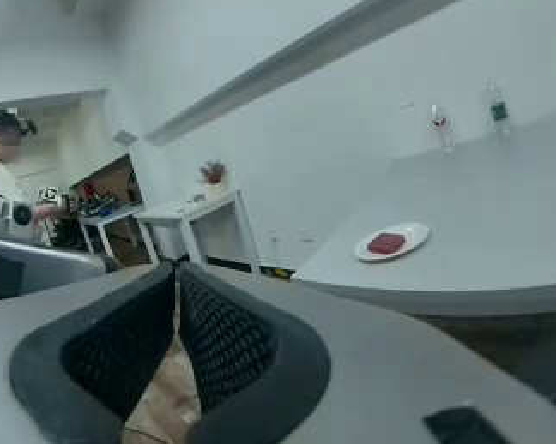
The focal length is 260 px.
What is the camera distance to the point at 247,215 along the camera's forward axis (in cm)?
209.9

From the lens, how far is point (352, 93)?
1271 millimetres

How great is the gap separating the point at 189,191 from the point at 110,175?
2.016 meters

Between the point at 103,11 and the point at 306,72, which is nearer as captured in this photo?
the point at 306,72

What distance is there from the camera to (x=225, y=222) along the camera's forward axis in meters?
2.241

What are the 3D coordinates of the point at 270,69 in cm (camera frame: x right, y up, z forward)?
(0.3, 89.9, 141.7)

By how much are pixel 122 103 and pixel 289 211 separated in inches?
77.76

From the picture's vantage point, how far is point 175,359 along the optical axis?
4.745ft

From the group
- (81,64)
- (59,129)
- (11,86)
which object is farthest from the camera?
(59,129)

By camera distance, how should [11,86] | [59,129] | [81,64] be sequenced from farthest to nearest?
1. [59,129]
2. [81,64]
3. [11,86]

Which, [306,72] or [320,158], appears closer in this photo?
[306,72]

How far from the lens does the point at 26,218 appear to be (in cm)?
15.3

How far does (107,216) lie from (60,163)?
321.4cm

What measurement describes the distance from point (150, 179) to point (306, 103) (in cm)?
180.1

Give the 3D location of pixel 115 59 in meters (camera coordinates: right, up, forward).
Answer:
(-1.644, 1.693, 1.995)

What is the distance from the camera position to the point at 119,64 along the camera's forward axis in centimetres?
201.1

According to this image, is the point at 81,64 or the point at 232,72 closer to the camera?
the point at 232,72

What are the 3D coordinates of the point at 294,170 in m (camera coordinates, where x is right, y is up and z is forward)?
(0.110, 0.317, 1.684)

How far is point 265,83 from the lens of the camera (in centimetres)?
148.4

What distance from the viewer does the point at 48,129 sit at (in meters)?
3.810

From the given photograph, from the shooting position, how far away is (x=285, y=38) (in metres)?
1.149

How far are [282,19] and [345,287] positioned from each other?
1262 mm

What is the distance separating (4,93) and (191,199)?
2.010 m
